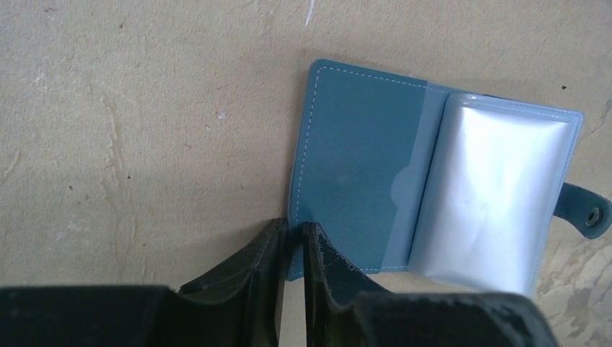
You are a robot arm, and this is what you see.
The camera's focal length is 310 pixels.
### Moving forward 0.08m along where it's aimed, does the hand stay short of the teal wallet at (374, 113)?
No

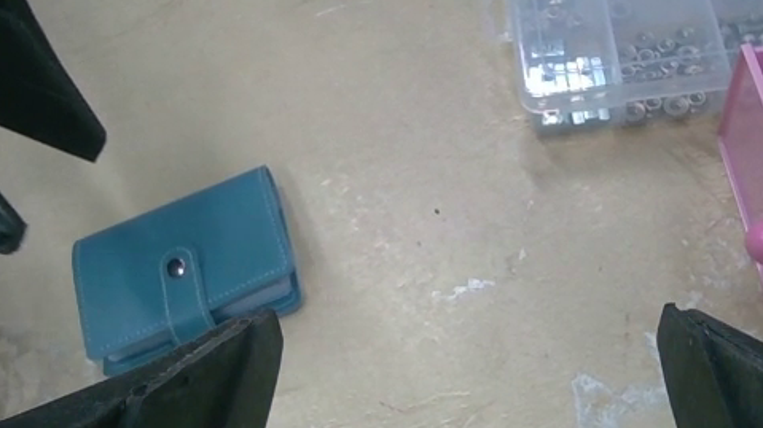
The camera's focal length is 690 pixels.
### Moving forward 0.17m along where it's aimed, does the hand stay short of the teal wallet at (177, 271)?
No

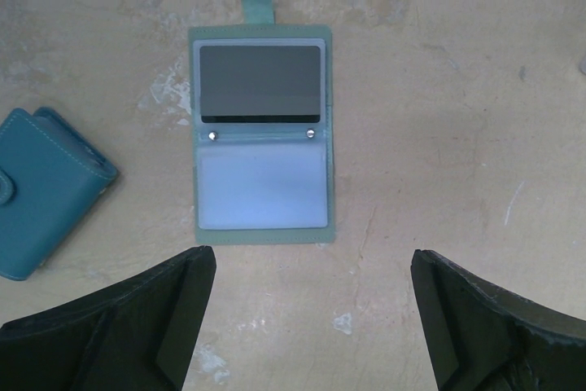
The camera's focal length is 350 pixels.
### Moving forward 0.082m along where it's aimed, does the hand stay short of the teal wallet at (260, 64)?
Yes

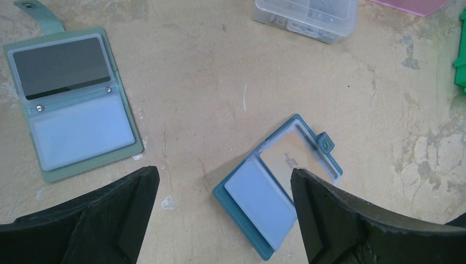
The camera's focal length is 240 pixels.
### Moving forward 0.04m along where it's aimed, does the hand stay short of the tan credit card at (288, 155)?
Yes

